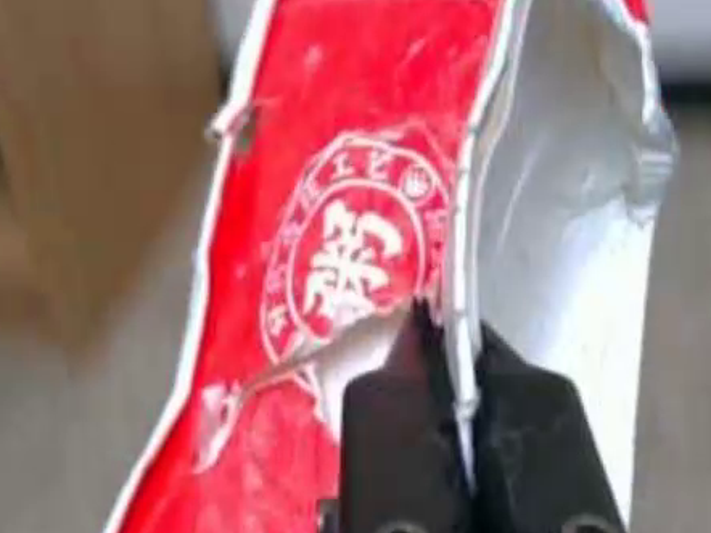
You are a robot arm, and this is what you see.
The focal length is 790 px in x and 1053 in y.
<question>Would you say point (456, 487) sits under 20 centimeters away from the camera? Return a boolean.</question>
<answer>true</answer>
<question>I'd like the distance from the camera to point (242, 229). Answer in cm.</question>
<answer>17.0</answer>
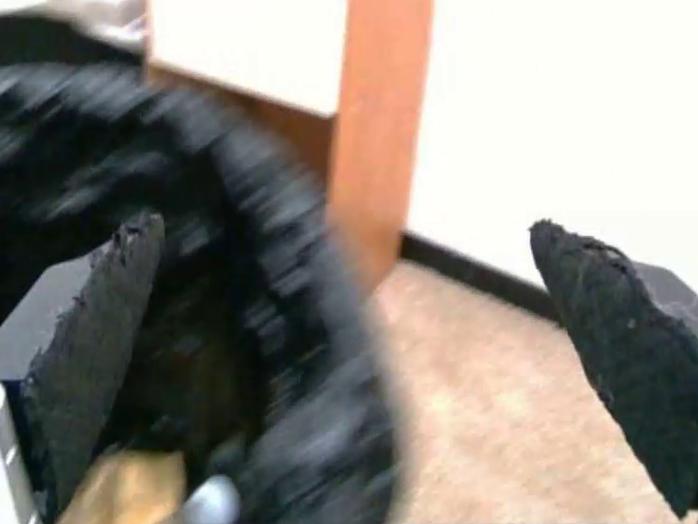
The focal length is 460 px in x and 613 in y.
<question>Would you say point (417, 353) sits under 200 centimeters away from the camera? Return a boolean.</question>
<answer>true</answer>
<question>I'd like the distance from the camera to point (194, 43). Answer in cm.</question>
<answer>66.8</answer>
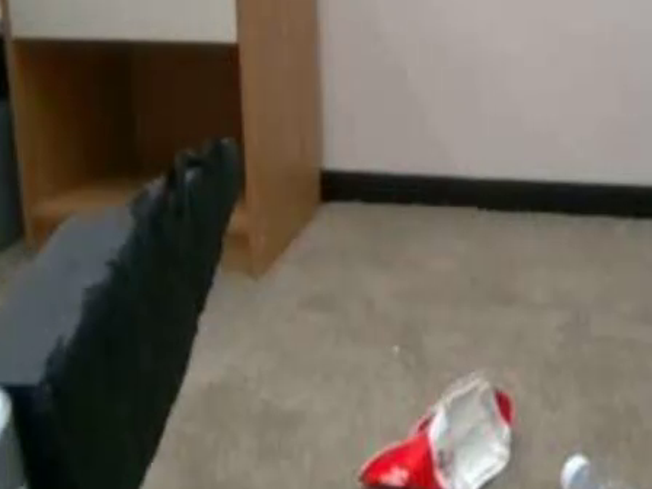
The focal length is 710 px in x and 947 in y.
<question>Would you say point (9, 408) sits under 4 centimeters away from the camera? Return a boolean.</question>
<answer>false</answer>
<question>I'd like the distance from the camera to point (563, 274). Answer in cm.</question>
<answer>109.8</answer>
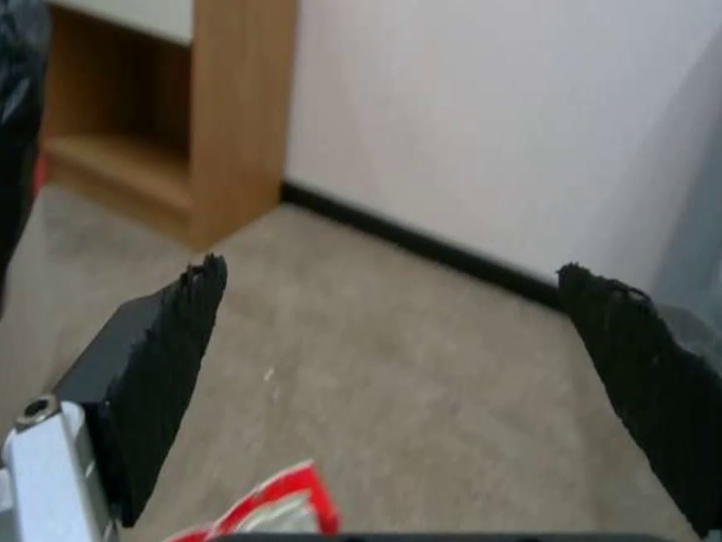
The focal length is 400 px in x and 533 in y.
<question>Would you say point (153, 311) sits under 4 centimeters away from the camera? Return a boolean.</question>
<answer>false</answer>
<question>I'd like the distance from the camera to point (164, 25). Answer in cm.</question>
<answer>64.5</answer>
